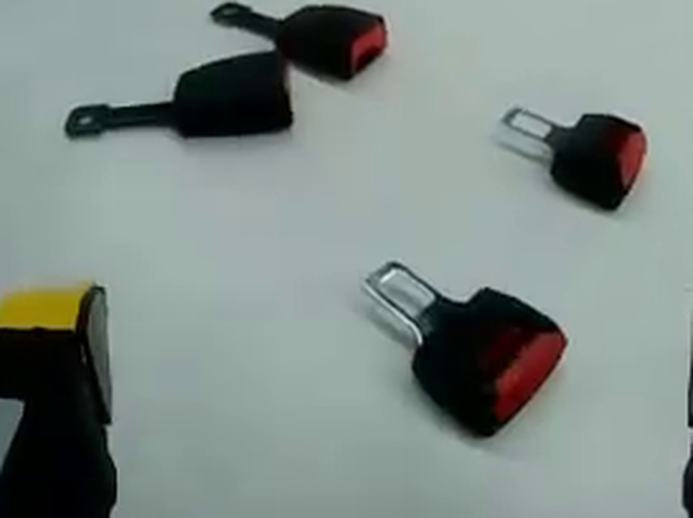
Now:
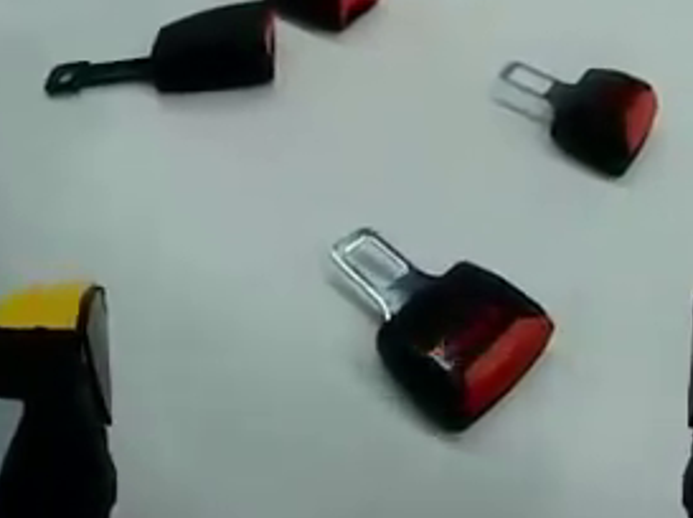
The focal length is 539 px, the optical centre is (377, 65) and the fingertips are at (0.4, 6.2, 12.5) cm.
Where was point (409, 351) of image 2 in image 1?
[441, 371]
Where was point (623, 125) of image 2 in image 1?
[616, 164]
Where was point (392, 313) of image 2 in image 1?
[424, 338]
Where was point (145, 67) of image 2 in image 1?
[166, 112]
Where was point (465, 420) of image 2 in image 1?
[491, 428]
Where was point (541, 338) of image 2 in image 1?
[556, 353]
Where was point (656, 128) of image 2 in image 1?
[646, 166]
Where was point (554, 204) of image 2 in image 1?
[555, 236]
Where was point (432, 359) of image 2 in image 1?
[462, 377]
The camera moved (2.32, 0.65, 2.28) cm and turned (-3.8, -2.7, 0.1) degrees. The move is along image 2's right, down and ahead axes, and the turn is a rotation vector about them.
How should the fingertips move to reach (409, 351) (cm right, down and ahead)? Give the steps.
Match in image 1: (441, 371)
Lens distortion: too large to triangulate
Depth ≈ 16.9 cm
Right of the camera ≈ 1.1 cm
Down from the camera ≈ 10.0 cm
From the fingertips = (right, down, depth) - fingertips = (1.1, 10.0, 16.9) - (0.4, 6.2, 12.5) = (0.7, 3.8, 4.4) cm
Is that point where the fingertips would close? no
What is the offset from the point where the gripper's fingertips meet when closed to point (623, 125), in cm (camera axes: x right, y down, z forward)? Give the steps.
Match in image 1: (616, 164)
Lens distortion: too large to triangulate
Depth ≈ 25.0 cm
Right of the camera ≈ 12.4 cm
Down from the camera ≈ 3.0 cm
From the fingertips = (right, down, depth) - fingertips = (12.4, 3.0, 25.0) - (0.4, 6.2, 12.5) = (12.0, -3.2, 12.5) cm
Is that point where the fingertips would close? no
